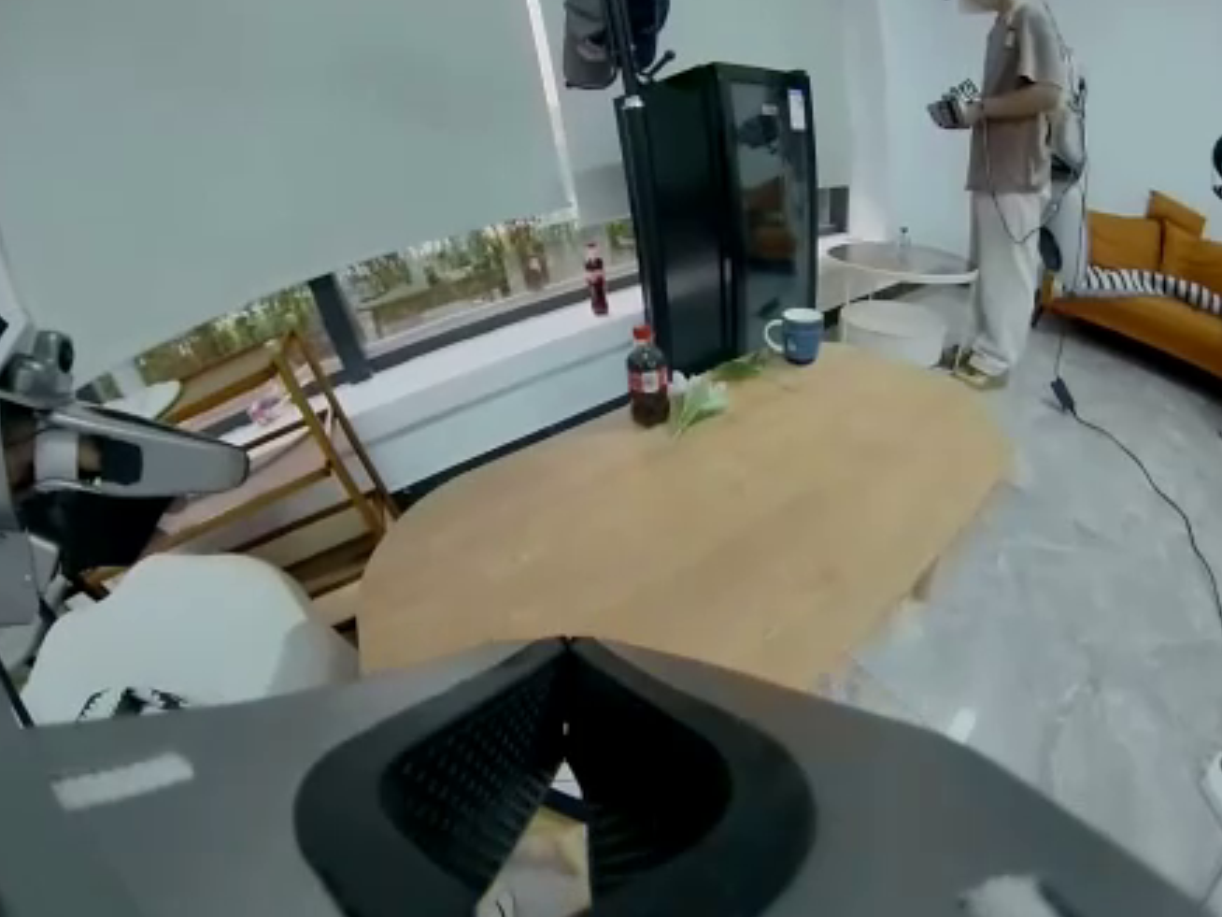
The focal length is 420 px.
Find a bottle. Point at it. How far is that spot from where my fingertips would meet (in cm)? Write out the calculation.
Where the fingertips would meet: at (551, 628), depth ≈ 10.7 cm
Bottle: at (648, 377), depth ≈ 59.6 cm
Forward = object depth - fingertip depth = 59.6 - 10.7 = 48.9 cm
Right of the fingertips ≈ 10.8 cm
Down from the fingertips ≈ -12.5 cm
Straight-line distance = √(forward² + right² + down²) = √(48.9² + 10.8² + (-12.5)²) = 51.6 cm
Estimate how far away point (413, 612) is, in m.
0.426
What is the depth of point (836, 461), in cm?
50.4
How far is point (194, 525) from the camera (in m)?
0.633
